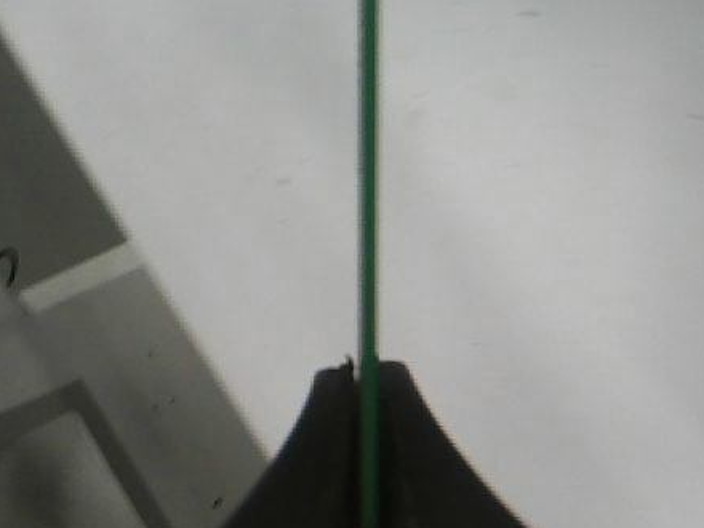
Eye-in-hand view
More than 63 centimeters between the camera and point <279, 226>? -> no
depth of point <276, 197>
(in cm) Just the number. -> 25.9
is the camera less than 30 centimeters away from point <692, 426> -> yes
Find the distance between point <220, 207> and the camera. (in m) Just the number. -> 0.269
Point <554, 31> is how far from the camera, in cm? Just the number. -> 21.7
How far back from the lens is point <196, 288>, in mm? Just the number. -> 275
